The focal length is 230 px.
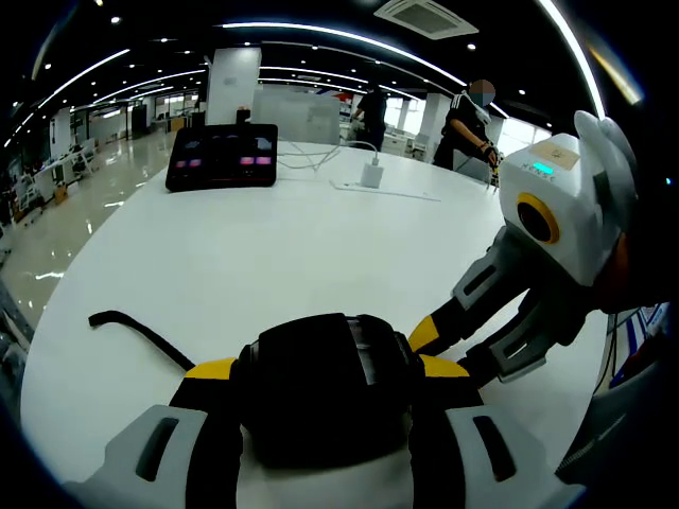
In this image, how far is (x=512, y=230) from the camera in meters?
0.111

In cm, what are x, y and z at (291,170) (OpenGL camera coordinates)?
(-11.1, 22.6, -53.7)

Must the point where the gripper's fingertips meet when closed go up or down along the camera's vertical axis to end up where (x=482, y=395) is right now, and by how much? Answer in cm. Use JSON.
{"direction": "down", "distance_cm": 6.3}

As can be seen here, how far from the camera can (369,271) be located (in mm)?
256

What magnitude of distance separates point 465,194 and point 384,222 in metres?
0.583

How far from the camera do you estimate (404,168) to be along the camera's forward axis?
2.758ft

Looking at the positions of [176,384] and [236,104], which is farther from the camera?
[236,104]

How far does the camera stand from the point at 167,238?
9.43 inches

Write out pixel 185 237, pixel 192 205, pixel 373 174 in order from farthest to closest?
pixel 373 174 > pixel 192 205 > pixel 185 237

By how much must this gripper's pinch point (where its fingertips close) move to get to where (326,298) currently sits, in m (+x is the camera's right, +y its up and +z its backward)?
(-0.012, 0.020, -0.097)

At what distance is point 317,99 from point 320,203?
2.885ft

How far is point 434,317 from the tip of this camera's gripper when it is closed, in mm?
72

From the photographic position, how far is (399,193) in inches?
20.61

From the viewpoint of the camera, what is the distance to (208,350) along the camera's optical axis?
143 millimetres

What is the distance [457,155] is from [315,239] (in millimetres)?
1393

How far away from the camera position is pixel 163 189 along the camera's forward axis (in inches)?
14.35

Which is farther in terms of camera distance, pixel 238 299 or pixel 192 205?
pixel 192 205

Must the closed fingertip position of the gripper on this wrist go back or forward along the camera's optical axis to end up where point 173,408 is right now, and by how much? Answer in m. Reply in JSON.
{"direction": "back", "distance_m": 0.063}

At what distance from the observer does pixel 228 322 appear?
0.553ft

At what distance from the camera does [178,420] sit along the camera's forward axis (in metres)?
0.046

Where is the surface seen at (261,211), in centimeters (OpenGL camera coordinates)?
(-11.4, 7.3, -33.2)

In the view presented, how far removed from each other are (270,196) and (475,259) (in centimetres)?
38.0

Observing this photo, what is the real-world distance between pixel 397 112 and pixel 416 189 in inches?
249.23

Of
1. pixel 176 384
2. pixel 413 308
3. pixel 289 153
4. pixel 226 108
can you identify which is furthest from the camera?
pixel 226 108

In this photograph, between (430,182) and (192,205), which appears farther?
(430,182)

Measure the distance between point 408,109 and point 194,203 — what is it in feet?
22.155

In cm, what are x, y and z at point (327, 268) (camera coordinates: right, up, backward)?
(-0.8, -1.1, -24.9)
